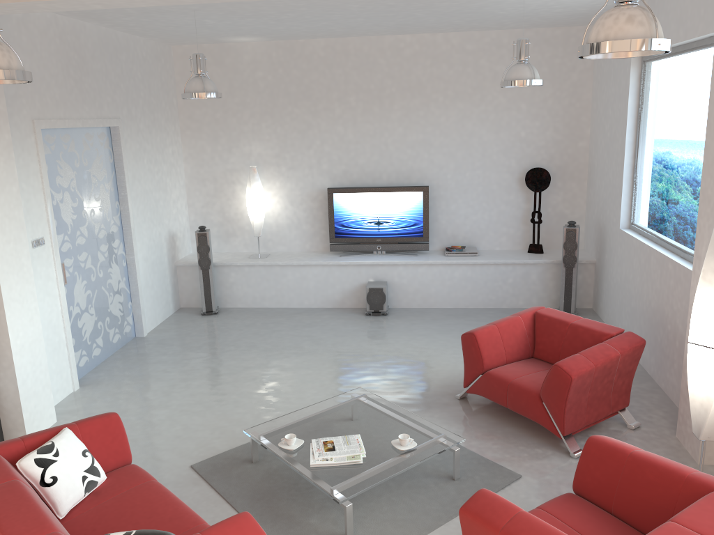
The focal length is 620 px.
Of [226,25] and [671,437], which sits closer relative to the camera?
[671,437]

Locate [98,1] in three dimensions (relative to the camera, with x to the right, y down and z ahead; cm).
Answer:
(-176, -181, 421)

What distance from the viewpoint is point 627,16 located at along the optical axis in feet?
8.46

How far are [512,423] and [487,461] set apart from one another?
0.65m

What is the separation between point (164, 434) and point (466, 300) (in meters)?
4.37

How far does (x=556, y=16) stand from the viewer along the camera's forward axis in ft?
22.5

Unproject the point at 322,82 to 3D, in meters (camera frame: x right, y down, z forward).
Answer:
(-0.46, -2.46, 8.22)

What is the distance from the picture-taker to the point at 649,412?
5.17 m

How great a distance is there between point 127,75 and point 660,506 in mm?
6671

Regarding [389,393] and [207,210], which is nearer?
[389,393]

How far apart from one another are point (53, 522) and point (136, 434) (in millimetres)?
2297

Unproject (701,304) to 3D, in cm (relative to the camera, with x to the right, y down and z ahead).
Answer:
(209, 22, 374)

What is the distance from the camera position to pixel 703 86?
502 centimetres

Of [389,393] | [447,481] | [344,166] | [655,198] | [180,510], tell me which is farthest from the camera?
[344,166]

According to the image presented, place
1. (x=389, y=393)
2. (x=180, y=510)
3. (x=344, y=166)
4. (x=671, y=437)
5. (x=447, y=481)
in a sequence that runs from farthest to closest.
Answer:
(x=344, y=166)
(x=389, y=393)
(x=671, y=437)
(x=447, y=481)
(x=180, y=510)

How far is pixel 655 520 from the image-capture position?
3.10 meters

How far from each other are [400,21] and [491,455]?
4.77 metres

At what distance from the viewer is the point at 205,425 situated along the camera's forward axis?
5.19 m

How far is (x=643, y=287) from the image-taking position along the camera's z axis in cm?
605

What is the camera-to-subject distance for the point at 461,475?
4.35 meters

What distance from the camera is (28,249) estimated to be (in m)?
4.99

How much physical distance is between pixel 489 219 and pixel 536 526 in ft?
19.9

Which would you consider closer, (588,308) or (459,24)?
(459,24)
